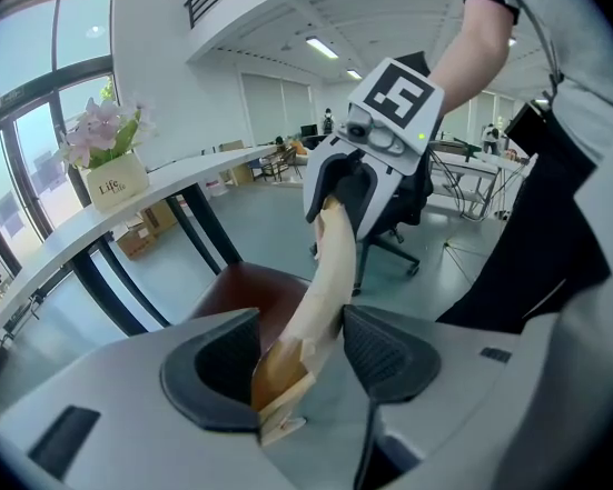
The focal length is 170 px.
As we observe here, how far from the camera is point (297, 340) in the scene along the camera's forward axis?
3.30 inches

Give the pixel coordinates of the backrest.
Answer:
(246,303)

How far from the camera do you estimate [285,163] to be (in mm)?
3606

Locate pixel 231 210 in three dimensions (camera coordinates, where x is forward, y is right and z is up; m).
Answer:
(1.899, -0.910, 0.413)

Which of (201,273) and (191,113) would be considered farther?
(191,113)

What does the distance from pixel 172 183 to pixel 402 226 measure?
4.729ft

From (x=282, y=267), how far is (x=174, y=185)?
0.934 metres

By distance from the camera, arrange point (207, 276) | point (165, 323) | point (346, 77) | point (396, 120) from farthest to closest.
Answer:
point (346, 77)
point (207, 276)
point (165, 323)
point (396, 120)

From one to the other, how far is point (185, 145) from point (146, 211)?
1.409 meters

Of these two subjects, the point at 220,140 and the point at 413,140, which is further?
the point at 220,140

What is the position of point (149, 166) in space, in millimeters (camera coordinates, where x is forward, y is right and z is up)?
(1729, -2327, 1124)

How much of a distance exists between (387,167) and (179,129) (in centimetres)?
324.8

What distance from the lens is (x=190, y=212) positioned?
1884 mm

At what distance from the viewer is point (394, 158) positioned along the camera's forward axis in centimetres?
15.6

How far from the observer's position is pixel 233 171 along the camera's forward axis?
8.540 ft

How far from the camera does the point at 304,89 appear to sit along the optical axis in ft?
13.491

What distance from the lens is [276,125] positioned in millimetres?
3735

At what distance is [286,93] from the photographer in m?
3.616
